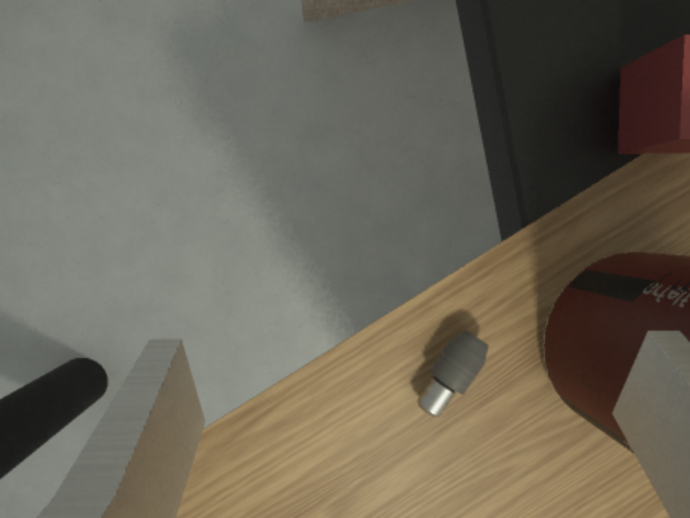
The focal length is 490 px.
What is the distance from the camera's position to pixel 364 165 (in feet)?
3.035

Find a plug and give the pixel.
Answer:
(453, 372)

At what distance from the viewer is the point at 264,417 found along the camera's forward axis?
193mm

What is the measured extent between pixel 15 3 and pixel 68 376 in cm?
63.7

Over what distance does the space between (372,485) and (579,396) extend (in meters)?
0.090

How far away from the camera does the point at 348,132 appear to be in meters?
0.919

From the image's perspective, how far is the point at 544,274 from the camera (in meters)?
0.197

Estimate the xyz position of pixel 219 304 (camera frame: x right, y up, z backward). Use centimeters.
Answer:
(-23.5, -8.6, -92.4)

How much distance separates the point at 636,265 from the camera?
17.0 cm

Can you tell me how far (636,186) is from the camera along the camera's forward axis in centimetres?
19.7

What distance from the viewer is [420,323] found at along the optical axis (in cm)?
19.5

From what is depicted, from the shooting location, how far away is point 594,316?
165 mm

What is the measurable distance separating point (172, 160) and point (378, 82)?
1.320 feet

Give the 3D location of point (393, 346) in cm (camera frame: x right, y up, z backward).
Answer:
(2.0, -3.6, -19.4)
